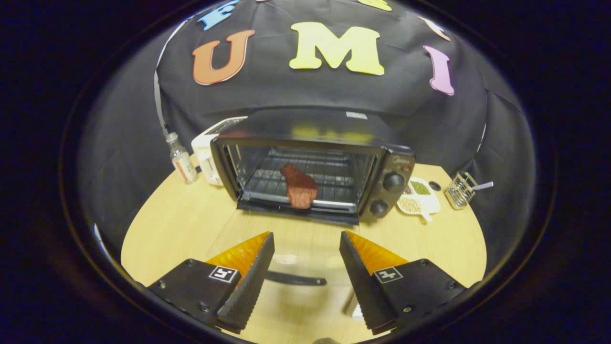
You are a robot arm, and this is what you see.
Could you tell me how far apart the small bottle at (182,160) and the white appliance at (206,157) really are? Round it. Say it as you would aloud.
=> fourteen centimetres
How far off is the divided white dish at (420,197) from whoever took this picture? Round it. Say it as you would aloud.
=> thirty-five centimetres
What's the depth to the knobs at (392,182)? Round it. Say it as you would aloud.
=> twenty-one centimetres
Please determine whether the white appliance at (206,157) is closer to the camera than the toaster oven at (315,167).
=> yep
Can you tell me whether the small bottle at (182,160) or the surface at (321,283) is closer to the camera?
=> the surface at (321,283)
